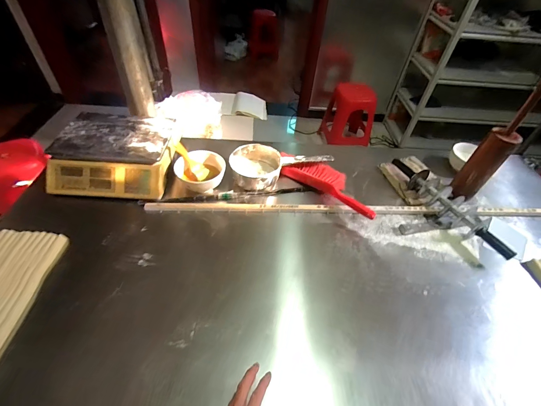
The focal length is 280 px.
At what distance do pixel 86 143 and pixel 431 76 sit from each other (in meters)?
2.41

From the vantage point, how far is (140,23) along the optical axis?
1.39 metres

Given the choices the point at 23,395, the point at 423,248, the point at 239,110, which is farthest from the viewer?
the point at 239,110

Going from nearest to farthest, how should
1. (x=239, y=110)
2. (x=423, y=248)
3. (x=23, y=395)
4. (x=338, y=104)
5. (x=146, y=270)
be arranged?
(x=23, y=395) < (x=146, y=270) < (x=423, y=248) < (x=239, y=110) < (x=338, y=104)

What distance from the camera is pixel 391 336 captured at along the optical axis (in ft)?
2.06

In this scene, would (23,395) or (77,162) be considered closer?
(23,395)

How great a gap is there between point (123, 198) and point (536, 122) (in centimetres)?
242.9

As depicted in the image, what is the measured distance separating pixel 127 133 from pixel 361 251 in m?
0.84

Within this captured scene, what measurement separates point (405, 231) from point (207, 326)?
1.992ft

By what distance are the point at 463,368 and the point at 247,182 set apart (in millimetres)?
716

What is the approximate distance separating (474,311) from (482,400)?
20.0cm

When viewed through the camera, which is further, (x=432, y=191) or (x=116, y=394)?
(x=432, y=191)

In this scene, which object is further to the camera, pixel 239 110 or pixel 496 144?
pixel 239 110

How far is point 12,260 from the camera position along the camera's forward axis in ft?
2.28

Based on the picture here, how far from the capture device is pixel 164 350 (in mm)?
580

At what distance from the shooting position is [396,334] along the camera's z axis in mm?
633

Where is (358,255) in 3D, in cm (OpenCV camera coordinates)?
(24.7, 14.8, 77.2)

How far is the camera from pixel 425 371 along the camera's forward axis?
1.915 ft

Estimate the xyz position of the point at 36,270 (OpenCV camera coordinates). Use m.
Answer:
(-0.583, 0.168, 0.688)

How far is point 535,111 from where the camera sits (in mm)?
1780

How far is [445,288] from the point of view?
717 millimetres

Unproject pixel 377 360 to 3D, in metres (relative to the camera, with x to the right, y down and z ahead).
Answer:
(0.232, 0.341, 0.598)

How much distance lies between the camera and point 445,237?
2.749ft
